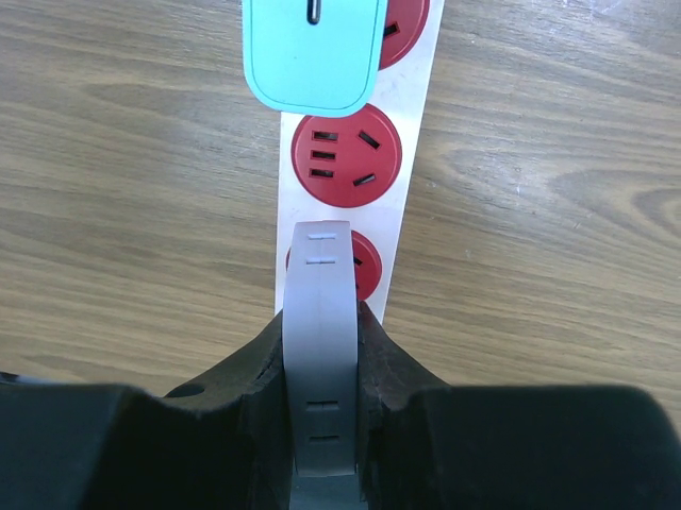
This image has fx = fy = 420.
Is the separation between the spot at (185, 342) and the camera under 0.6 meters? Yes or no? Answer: Yes
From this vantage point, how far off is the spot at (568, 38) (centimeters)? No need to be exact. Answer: ~14 centimeters
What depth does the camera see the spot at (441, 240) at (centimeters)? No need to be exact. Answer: ~19 centimeters
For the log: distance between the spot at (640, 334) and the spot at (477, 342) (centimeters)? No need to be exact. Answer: ~8 centimeters
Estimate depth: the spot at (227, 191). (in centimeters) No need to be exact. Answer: ~18 centimeters
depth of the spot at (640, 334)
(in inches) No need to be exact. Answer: ~8 inches
